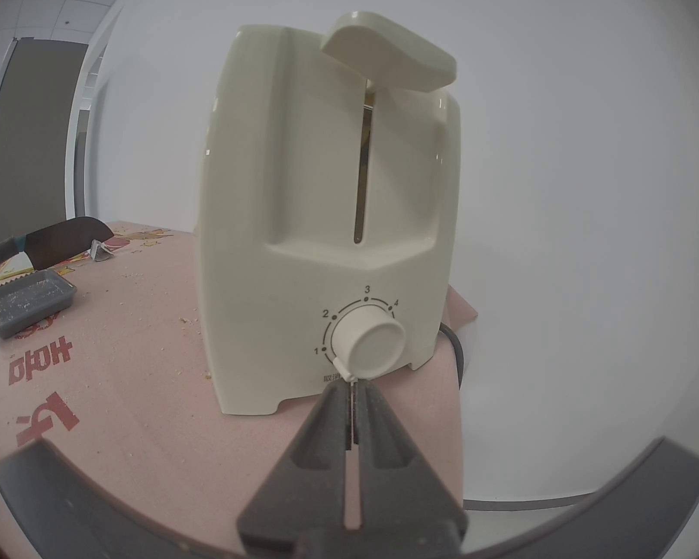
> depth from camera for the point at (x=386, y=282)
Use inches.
3.9 inches
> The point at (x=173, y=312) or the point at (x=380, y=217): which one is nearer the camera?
The point at (x=380, y=217)
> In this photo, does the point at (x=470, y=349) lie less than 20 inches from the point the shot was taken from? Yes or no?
Yes
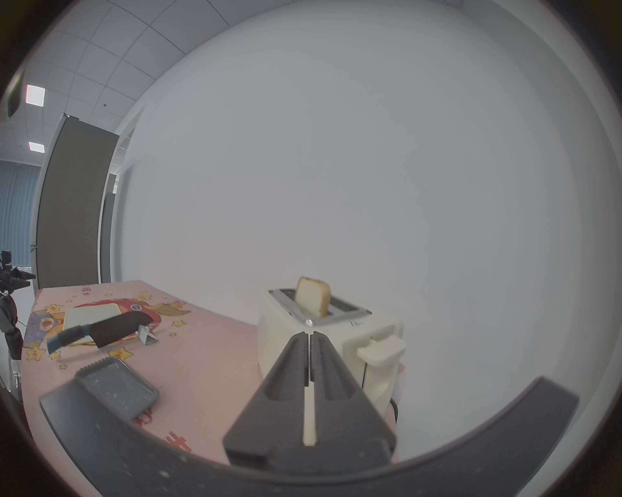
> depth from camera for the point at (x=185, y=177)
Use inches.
22.7 inches
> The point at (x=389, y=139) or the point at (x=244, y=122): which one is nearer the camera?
The point at (x=389, y=139)
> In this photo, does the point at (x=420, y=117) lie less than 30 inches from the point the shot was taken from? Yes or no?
Yes
